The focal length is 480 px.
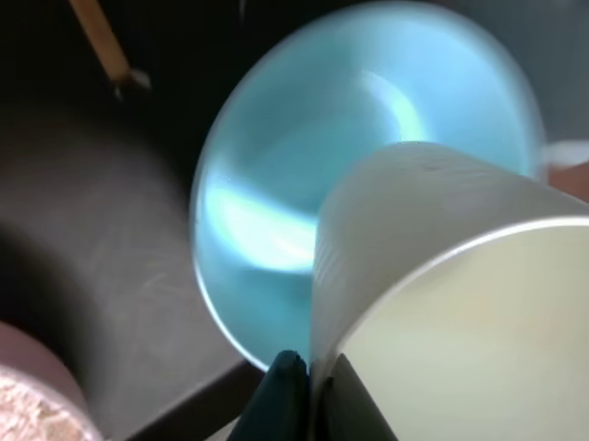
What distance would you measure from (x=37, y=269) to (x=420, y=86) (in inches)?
5.53

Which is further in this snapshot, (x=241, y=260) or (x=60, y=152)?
(x=241, y=260)

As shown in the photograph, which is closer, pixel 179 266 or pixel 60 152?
pixel 60 152

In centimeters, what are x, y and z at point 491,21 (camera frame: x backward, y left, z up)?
(-17.1, -7.2, 7.3)

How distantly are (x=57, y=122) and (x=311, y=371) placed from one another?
11.1 centimetres

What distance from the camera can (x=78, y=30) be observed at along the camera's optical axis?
141 mm

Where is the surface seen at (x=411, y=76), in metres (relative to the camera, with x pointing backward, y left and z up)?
(-0.164, -0.040, 0.050)

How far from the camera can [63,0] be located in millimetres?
137

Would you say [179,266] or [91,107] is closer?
[91,107]

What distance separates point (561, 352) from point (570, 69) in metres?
0.097

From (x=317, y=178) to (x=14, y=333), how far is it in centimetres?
11.1

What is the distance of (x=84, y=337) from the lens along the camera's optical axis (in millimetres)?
167

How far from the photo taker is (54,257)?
15.6 cm

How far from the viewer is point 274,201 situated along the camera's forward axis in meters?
0.171

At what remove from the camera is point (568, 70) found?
15.7cm

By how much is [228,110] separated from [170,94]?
19 mm

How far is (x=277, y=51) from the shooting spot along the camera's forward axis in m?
0.158

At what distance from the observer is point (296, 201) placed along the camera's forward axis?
175mm

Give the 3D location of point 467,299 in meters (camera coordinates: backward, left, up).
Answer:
(-0.140, -0.050, -0.023)

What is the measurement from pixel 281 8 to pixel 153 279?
0.102 metres

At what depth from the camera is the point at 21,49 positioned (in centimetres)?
13.7
